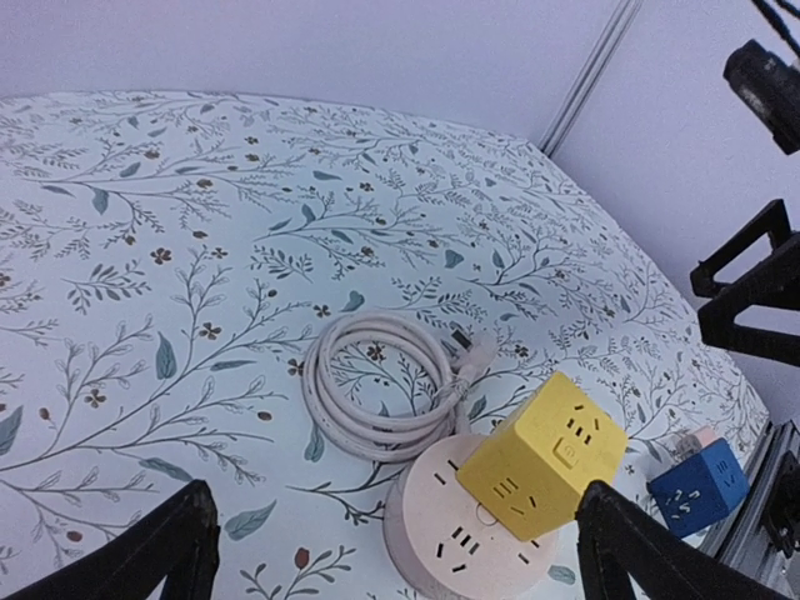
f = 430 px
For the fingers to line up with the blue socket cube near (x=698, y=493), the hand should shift 23.4 centimetres to the right.
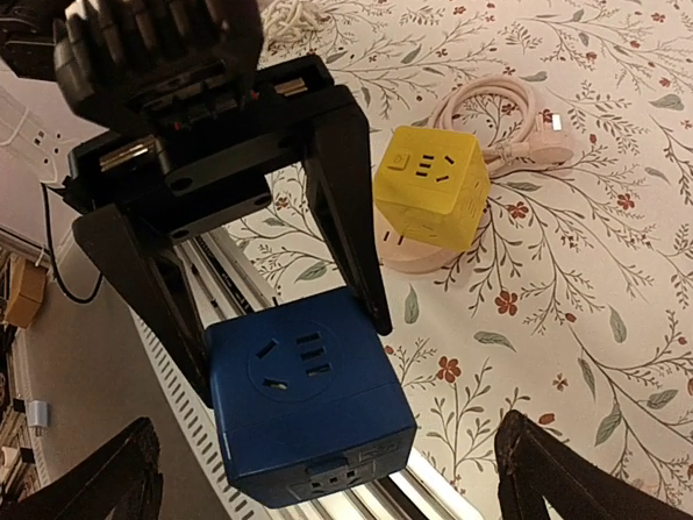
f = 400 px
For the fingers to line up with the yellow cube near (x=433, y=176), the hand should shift 6.6 centimetres to the right.
